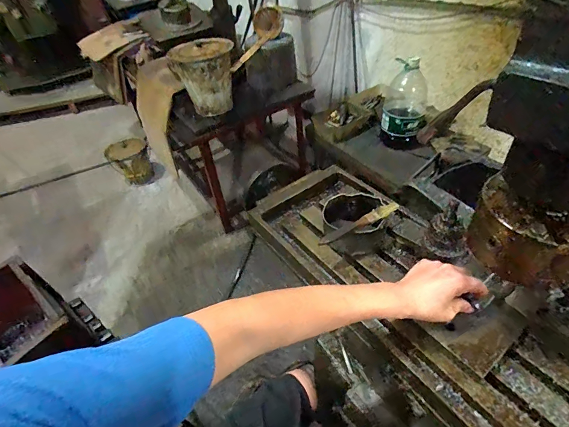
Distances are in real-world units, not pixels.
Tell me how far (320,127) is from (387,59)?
1.987 feet

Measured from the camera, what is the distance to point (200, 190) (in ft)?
6.689

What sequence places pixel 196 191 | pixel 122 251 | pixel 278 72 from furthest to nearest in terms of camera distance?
pixel 196 191 > pixel 122 251 > pixel 278 72

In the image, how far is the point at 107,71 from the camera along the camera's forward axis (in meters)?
2.246

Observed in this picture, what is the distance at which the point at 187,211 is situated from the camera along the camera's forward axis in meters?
1.976

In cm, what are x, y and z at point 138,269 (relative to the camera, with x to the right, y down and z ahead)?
(-78.6, 30.1, 184.5)

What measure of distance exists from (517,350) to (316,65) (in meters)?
2.033

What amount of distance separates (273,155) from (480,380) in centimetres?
196.7

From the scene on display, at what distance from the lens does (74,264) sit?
1780 millimetres

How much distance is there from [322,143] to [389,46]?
0.684 metres

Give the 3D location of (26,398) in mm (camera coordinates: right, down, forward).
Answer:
(-152, 109, 201)

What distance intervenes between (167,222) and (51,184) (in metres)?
0.944

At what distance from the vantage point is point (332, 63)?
209.7 cm

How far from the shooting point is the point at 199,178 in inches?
80.30

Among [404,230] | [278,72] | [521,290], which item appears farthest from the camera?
[278,72]

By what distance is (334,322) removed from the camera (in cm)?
39.6

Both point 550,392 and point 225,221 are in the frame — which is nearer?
point 550,392

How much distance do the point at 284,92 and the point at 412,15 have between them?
74.3 centimetres

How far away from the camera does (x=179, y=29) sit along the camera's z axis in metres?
1.548

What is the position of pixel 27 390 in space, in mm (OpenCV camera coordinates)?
(-154, 106, 205)

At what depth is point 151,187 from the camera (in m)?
2.113

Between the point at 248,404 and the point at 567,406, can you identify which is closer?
the point at 567,406

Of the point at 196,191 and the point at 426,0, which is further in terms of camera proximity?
the point at 196,191
